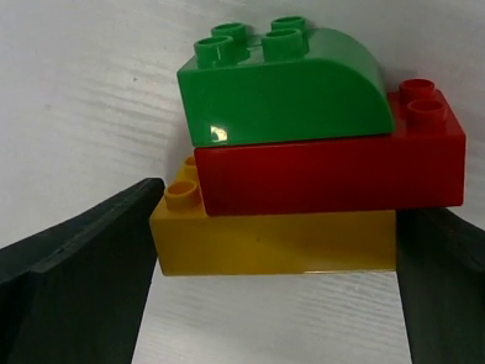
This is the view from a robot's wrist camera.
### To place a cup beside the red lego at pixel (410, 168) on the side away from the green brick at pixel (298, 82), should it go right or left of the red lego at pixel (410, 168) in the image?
Right.

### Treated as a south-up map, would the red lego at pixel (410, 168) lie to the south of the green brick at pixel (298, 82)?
No.

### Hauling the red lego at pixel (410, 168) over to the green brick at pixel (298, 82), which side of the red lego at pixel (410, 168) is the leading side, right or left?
Left.

